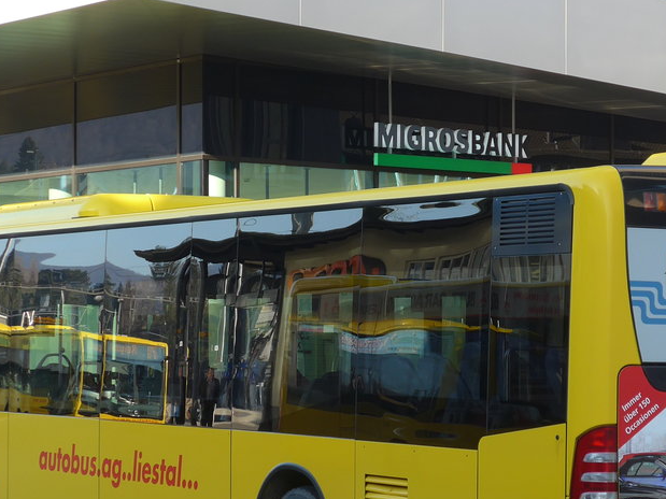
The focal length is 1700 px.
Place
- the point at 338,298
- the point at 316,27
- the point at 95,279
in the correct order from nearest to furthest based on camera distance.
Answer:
the point at 338,298 < the point at 95,279 < the point at 316,27

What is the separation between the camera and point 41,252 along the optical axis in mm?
13840

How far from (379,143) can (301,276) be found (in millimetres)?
9792

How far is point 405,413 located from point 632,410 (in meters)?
1.57

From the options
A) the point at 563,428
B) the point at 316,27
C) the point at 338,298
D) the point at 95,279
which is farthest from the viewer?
the point at 316,27

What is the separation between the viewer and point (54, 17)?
18.4 meters

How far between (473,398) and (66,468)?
496 cm

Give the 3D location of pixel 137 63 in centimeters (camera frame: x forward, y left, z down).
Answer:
(2104, 240, -228)

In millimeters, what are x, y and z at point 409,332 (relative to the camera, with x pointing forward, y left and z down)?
(9725, -438, 478)

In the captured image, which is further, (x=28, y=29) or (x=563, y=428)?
(x=28, y=29)

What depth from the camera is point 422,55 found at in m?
20.0

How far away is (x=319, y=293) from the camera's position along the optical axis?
34.6ft

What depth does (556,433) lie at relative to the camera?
864 centimetres

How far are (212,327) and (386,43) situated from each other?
8358 mm

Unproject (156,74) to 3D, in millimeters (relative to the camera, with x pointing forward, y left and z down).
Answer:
(20804, 2140, -2122)

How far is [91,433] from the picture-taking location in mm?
12842

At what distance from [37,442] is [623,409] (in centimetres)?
635

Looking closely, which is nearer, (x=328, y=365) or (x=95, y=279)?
(x=328, y=365)

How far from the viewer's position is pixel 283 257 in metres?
10.9

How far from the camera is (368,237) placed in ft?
33.2

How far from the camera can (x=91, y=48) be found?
20.2m

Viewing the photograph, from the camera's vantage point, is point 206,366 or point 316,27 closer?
point 206,366

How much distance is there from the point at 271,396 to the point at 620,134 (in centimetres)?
1470
